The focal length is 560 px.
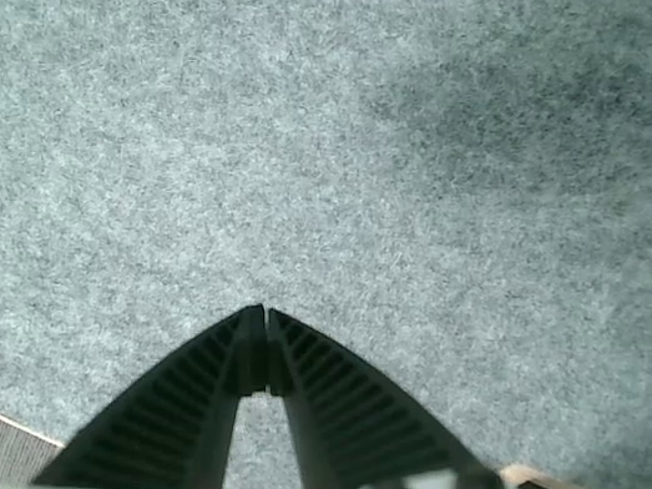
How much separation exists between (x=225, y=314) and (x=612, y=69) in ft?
0.578

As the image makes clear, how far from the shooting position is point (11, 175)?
22.7 centimetres

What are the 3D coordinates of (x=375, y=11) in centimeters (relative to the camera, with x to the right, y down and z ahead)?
(1.8, -8.5, 20.3)

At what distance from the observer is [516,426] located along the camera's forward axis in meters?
0.245

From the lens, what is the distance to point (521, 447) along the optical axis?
0.247m

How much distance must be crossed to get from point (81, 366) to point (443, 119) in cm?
18.8

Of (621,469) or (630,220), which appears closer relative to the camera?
(630,220)

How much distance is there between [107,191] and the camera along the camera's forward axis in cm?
22.7

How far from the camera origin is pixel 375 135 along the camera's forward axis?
216mm

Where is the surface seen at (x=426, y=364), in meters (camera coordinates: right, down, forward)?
(0.042, 0.051, 0.242)

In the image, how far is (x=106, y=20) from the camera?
208 millimetres

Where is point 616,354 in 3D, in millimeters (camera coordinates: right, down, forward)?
(117, 44, 236)

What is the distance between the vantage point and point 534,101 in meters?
0.210

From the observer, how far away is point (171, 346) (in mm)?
245

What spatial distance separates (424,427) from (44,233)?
0.200 metres

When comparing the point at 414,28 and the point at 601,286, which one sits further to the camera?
the point at 601,286

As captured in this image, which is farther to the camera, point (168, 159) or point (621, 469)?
point (621, 469)

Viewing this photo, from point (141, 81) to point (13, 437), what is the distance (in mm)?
1073

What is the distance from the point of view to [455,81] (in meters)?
0.209

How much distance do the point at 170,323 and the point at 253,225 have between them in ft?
0.192

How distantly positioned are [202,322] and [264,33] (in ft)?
0.398
